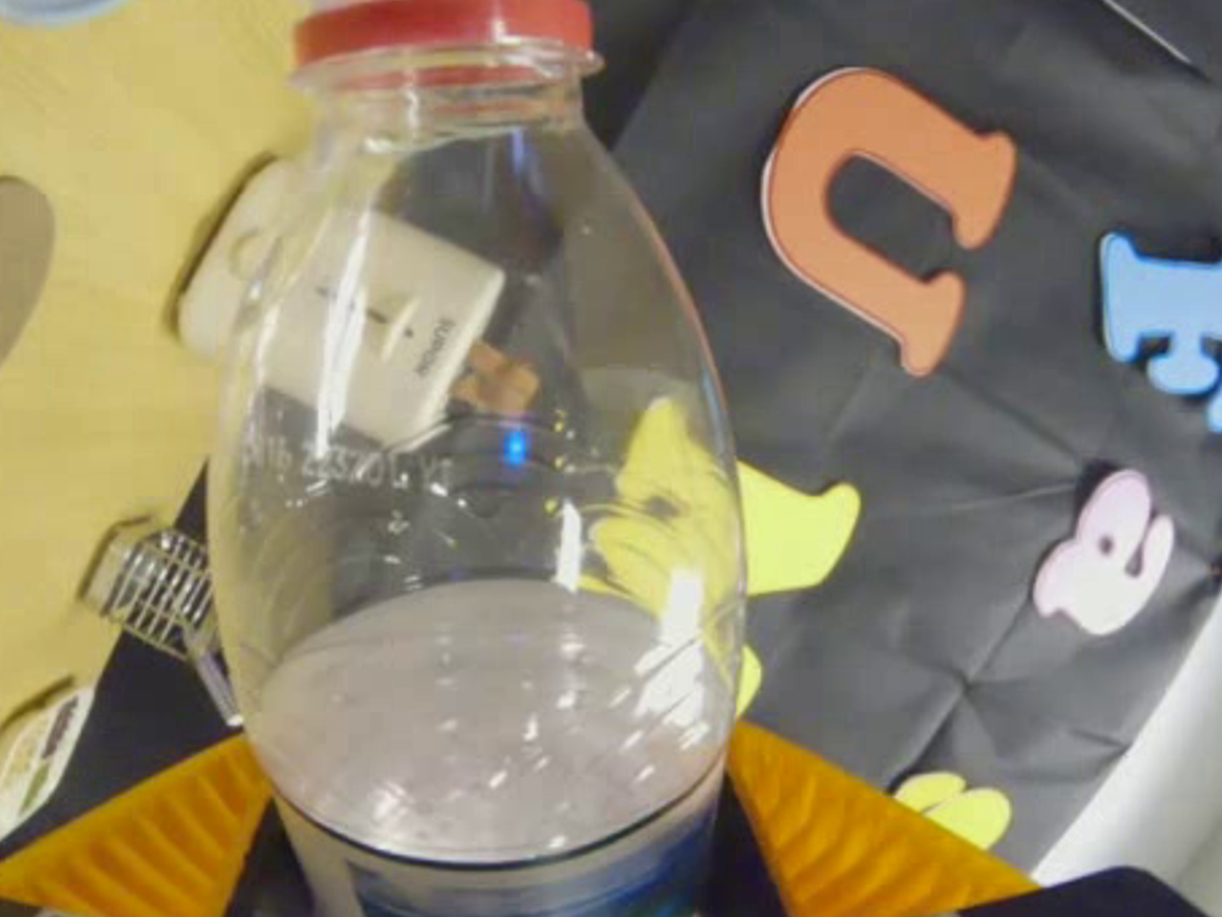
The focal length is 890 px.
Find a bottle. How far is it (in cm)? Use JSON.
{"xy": [470, 511], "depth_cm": 8.7}
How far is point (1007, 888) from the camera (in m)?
0.076
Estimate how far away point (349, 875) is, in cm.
9.4
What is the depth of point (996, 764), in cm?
99.8
